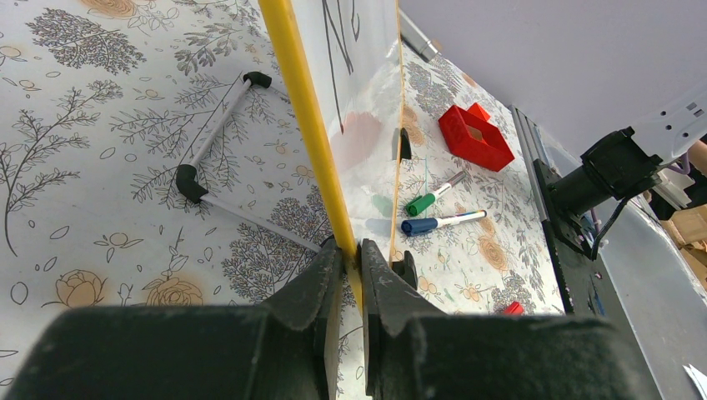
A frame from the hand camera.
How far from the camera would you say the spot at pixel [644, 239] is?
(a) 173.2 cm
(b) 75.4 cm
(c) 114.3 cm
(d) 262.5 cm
b
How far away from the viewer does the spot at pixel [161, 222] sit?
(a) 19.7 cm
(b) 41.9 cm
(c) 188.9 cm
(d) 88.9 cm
a
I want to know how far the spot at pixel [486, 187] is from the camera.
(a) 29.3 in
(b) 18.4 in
b
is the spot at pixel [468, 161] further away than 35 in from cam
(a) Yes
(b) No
b
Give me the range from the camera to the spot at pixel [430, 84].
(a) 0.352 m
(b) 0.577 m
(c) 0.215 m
b
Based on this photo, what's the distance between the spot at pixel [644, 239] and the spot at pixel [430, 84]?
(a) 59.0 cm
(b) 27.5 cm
a
